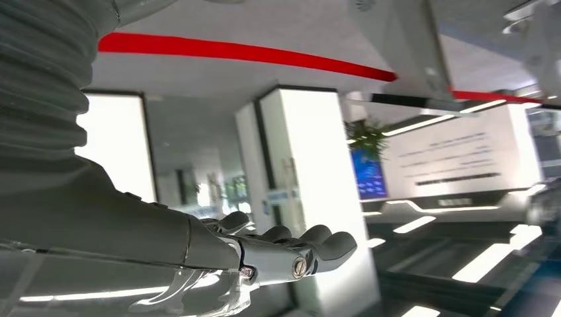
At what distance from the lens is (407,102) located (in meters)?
1.03

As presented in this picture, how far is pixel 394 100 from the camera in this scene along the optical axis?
3.432 feet
